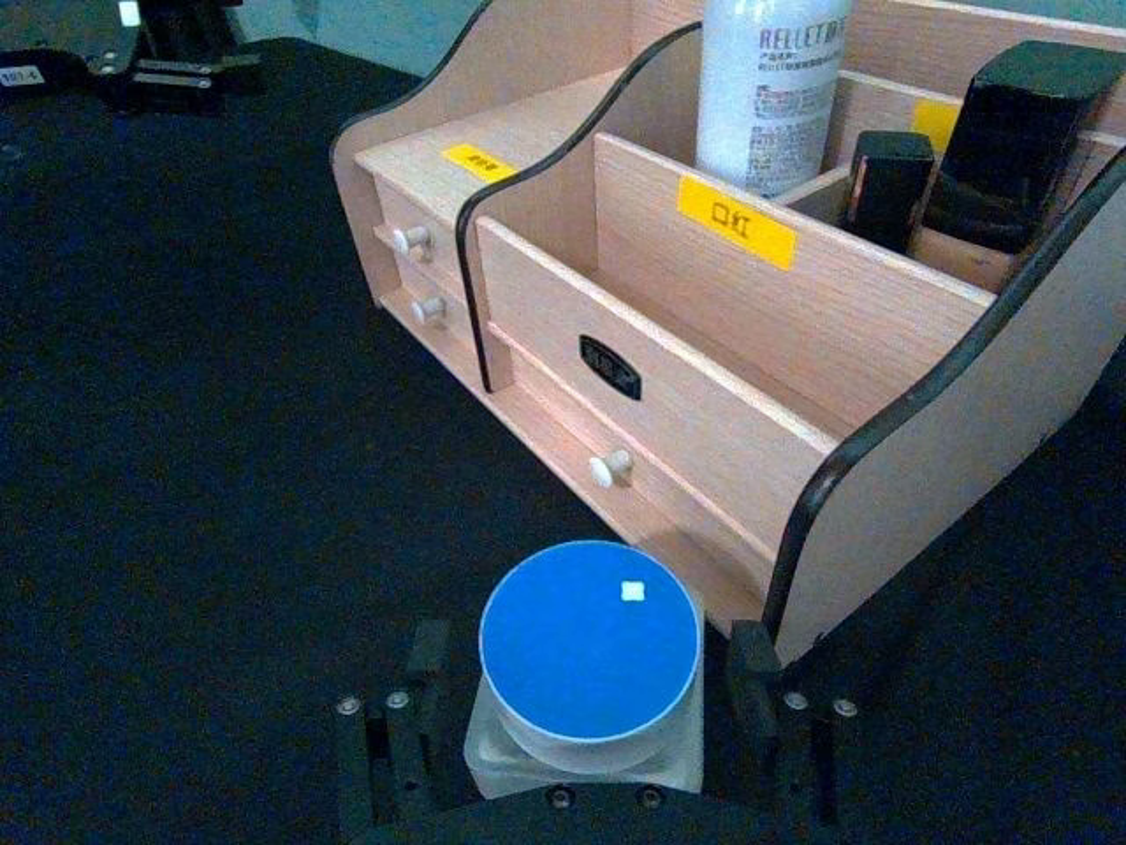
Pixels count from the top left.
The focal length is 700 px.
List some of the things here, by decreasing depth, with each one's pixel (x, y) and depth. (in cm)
- white spray can: [769, 67]; 21.0 cm
- wooden storage box: [780, 405]; 17.0 cm

